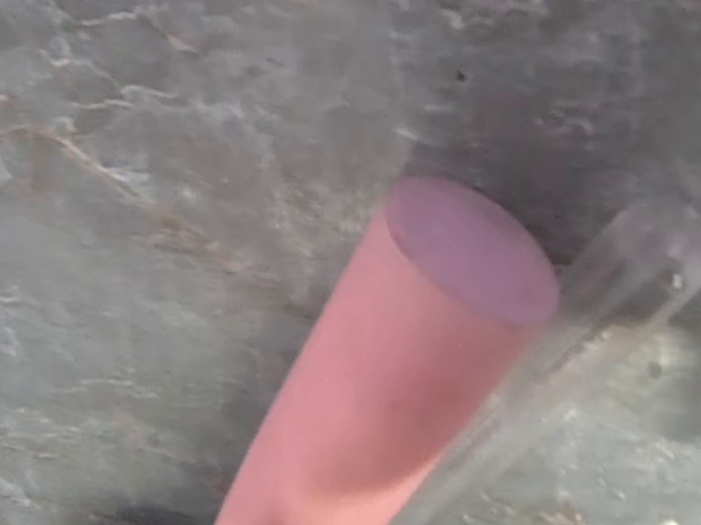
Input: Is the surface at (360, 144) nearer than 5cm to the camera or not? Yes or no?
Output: no
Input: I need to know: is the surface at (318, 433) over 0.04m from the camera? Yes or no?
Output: yes
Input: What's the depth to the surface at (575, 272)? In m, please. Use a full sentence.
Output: The camera is separated from the surface at (575, 272) by 0.095m.
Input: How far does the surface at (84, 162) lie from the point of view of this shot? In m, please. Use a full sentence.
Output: Relative to the camera, the surface at (84, 162) sits at a depth of 0.117m.
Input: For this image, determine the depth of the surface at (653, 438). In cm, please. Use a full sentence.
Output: The range from the camera to the surface at (653, 438) is 10.4cm.
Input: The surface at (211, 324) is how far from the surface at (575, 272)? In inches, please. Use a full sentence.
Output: The distance of the surface at (575, 272) from the surface at (211, 324) is about 2.5in.
